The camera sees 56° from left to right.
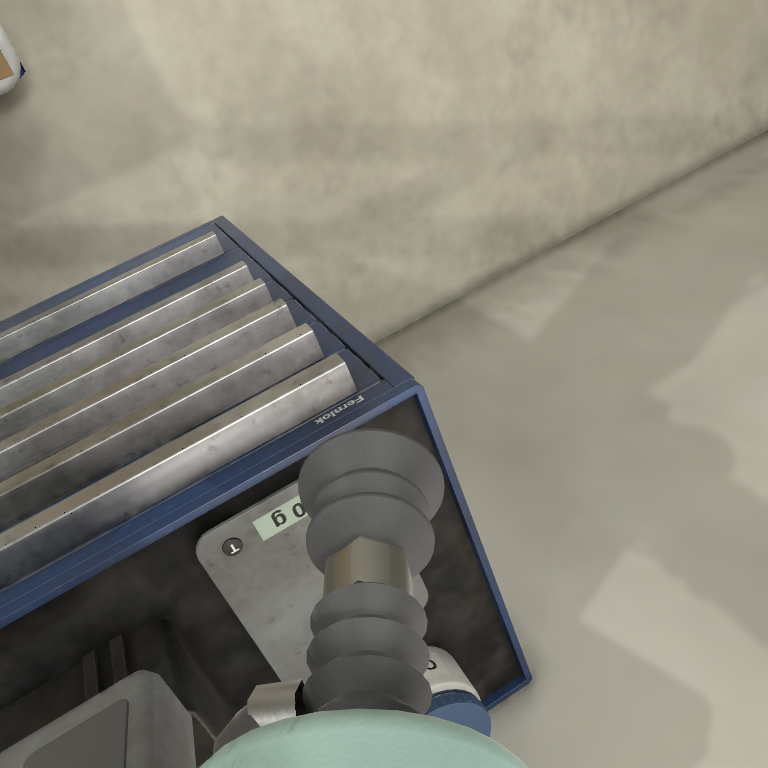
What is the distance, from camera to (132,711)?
0.463 meters

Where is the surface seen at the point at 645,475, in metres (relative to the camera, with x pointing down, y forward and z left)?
(0.140, 1.104, -0.399)

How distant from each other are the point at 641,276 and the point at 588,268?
0.466 feet

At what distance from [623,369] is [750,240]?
1.626 ft

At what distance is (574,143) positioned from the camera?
69.14 inches

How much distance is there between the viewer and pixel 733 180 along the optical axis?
5.937 feet

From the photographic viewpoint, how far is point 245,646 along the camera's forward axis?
2.293ft

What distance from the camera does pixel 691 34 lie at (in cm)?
177.3

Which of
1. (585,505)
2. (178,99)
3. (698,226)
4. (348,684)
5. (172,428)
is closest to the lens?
(348,684)

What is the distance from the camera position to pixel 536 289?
1.691 m

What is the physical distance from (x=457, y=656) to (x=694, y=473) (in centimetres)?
48.5

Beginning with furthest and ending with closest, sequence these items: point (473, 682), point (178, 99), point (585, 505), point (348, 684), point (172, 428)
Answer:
point (178, 99) → point (585, 505) → point (473, 682) → point (172, 428) → point (348, 684)

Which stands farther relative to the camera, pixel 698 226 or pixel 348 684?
pixel 698 226

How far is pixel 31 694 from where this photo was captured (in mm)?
617

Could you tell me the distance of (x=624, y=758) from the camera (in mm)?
782

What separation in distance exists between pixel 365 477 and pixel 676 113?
79.30 inches

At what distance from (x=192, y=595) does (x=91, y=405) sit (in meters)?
0.249

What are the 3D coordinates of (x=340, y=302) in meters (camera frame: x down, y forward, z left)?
(-0.188, 1.665, 0.100)

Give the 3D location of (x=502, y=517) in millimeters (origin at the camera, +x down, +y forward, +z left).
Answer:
(209, 1133, -186)

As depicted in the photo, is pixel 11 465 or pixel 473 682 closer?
pixel 11 465

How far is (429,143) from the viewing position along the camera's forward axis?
1606 millimetres

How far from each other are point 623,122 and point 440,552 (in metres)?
1.425

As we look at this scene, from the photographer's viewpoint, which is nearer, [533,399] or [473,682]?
[473,682]
